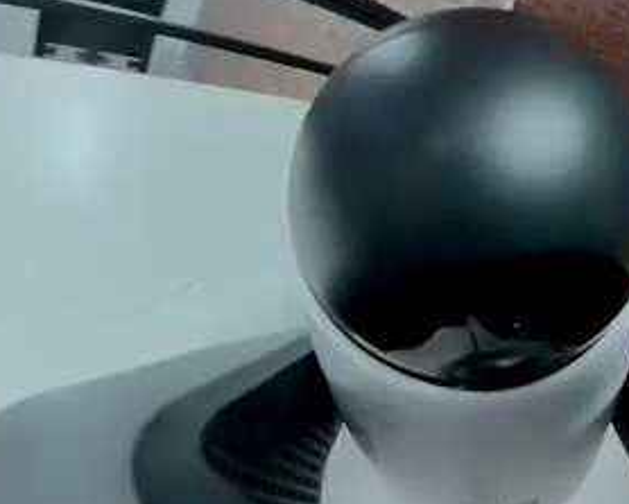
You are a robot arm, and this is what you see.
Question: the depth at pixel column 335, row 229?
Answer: 8.7 centimeters

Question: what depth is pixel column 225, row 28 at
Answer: 361.9 centimeters

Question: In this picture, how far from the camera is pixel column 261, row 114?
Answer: 54.7 centimeters

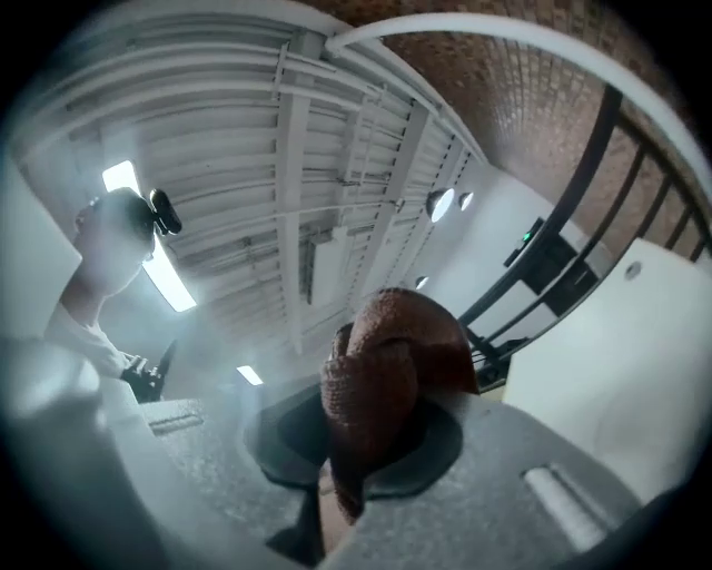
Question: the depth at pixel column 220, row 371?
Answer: 268.6 centimeters

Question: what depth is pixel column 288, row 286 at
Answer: 233.3 centimeters

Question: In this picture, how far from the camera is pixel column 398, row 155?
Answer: 223.0 centimeters

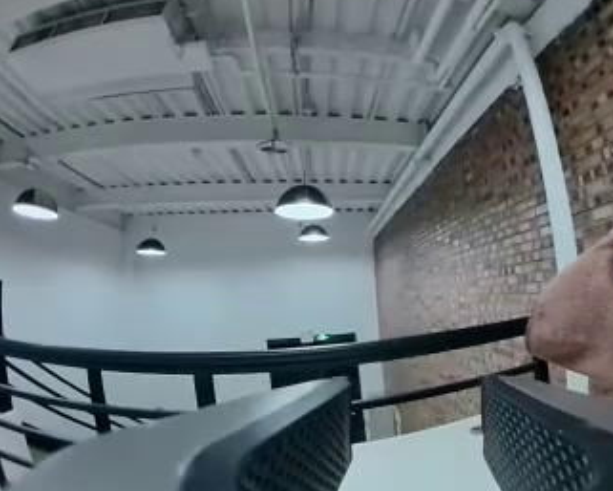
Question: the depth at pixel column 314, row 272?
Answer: 601.2 centimeters

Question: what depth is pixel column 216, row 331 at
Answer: 587.8 centimeters

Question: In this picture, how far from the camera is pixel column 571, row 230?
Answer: 81.5 centimeters

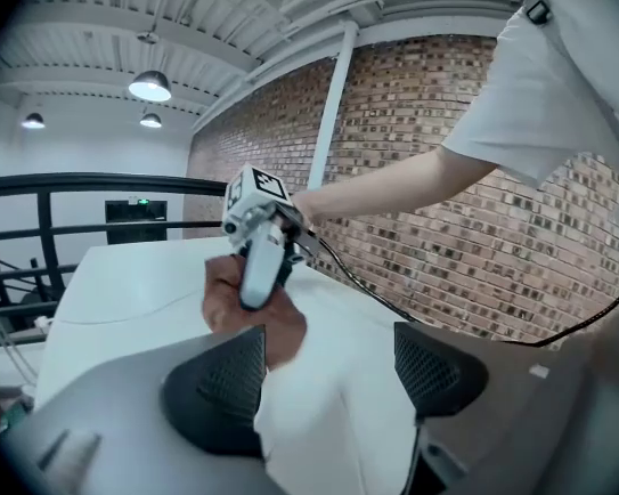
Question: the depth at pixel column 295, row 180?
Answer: 147.1 centimeters

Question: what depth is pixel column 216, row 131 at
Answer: 285.1 centimeters

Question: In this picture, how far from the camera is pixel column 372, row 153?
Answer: 98.3 centimeters

